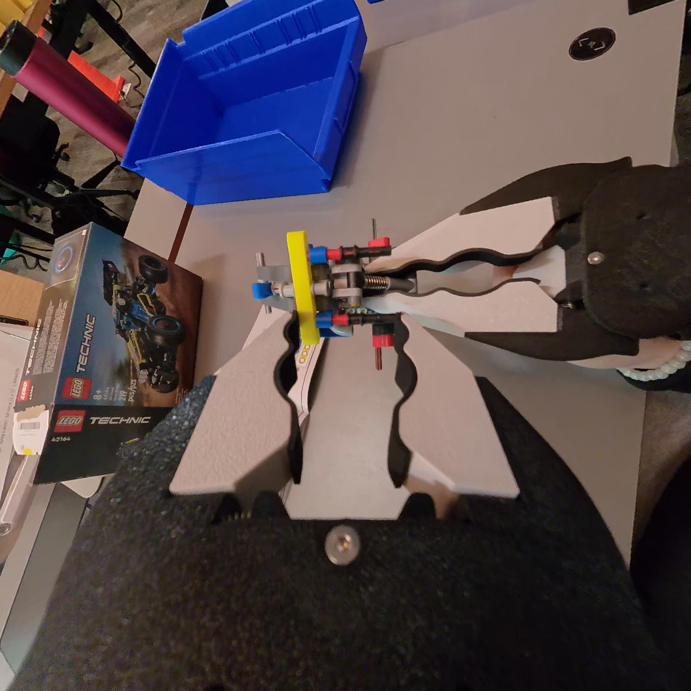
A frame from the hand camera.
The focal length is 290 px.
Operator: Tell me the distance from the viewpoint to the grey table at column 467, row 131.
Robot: 31.2 cm
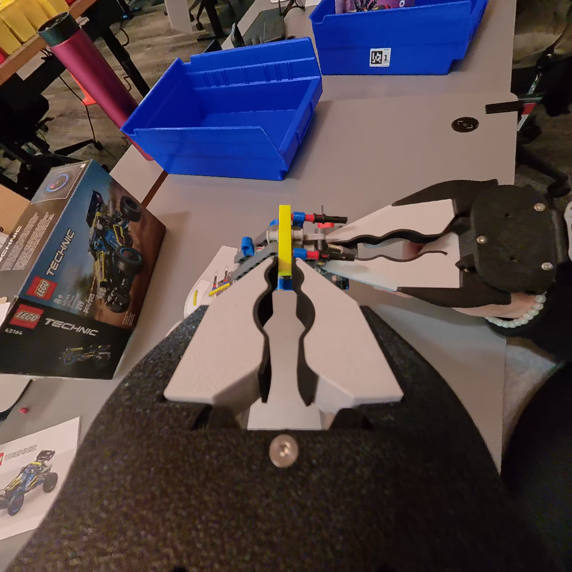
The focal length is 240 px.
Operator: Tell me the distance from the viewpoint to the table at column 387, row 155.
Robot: 38.0 cm
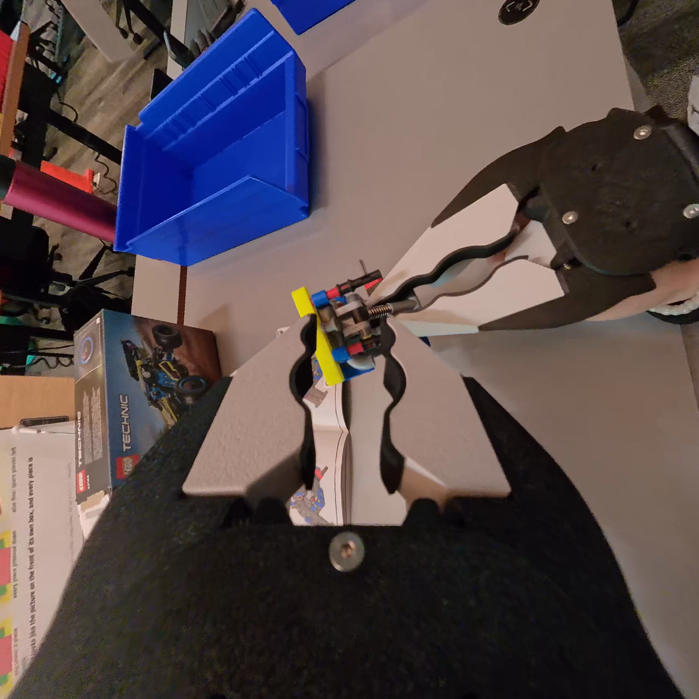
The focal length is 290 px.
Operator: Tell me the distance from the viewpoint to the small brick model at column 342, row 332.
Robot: 16.0 cm
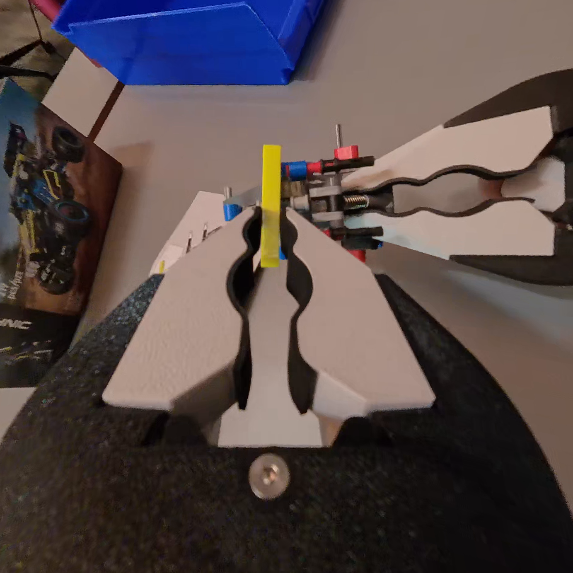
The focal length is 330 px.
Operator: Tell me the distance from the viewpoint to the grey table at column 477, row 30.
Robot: 29.0 cm
